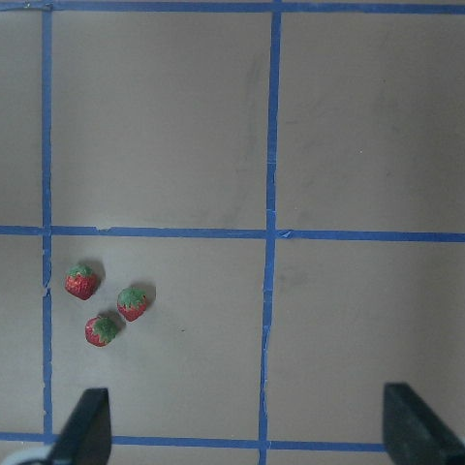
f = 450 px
Report the distance the strawberry @ x=82, y=281 lies ahead of the fingertips along the gripper's heading. I need it in inches.
=> 12.1 inches.
Quick one: lateral offset from the jaws to the strawberry @ x=82, y=281, in inches?
=> Left by 5.8 inches.
